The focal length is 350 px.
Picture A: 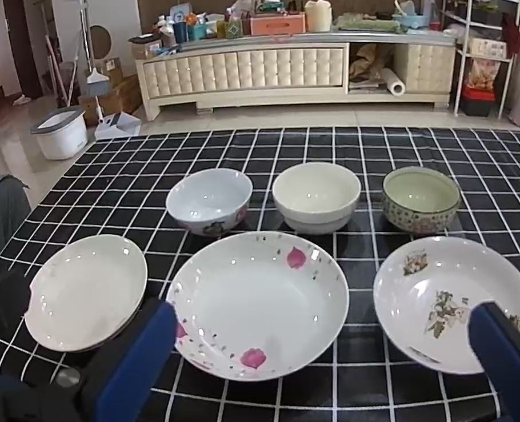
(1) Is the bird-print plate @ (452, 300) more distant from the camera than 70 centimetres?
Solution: No.
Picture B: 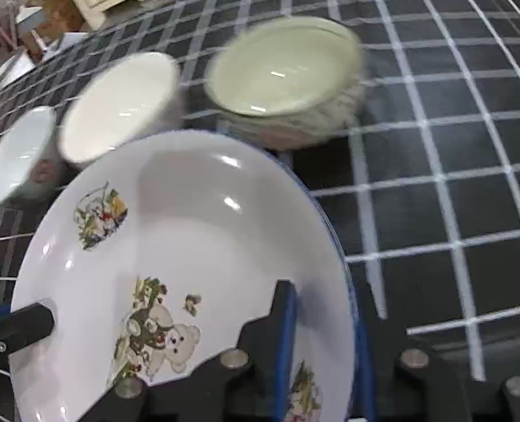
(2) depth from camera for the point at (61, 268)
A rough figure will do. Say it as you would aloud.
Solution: Seventeen centimetres.
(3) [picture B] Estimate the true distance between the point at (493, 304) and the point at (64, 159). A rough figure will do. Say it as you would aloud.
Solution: Forty centimetres.
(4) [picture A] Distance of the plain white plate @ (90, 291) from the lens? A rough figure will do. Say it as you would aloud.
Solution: Forty centimetres.
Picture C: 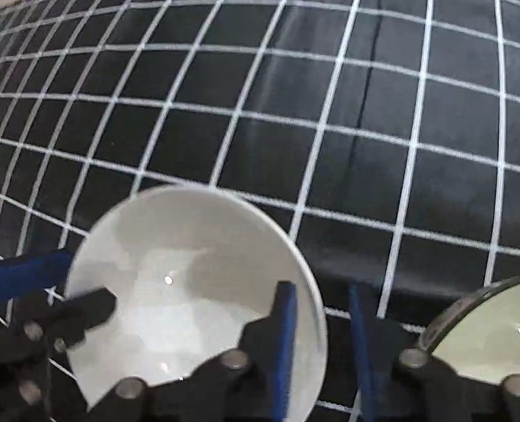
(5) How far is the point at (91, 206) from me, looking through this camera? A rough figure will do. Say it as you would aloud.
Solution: Twenty-one centimetres.
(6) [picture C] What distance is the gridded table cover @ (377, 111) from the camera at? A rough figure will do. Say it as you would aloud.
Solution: Eighteen centimetres.
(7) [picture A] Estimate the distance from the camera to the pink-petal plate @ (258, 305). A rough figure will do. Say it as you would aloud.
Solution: Thirty-seven centimetres.
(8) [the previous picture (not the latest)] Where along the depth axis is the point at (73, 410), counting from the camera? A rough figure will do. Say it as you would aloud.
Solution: Fourteen centimetres.
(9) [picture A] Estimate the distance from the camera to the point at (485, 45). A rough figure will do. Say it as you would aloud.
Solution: One hundred thirty-six centimetres.
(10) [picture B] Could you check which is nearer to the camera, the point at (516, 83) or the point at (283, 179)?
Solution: The point at (283, 179).
